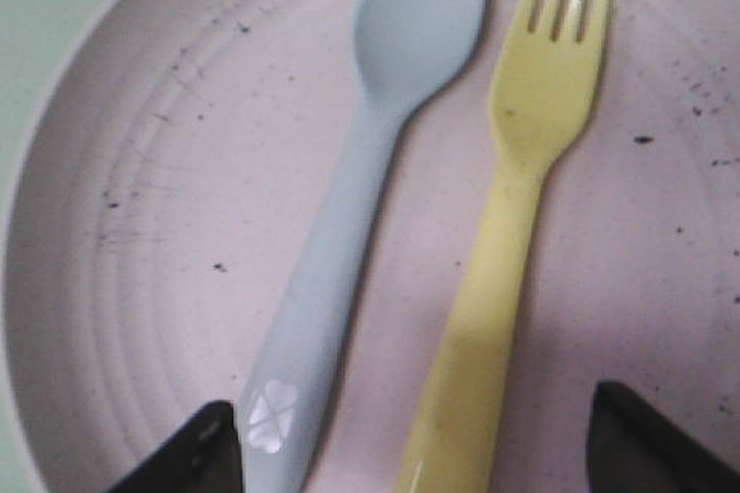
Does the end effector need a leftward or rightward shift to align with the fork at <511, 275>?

right

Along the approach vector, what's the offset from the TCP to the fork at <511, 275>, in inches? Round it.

about 3 in

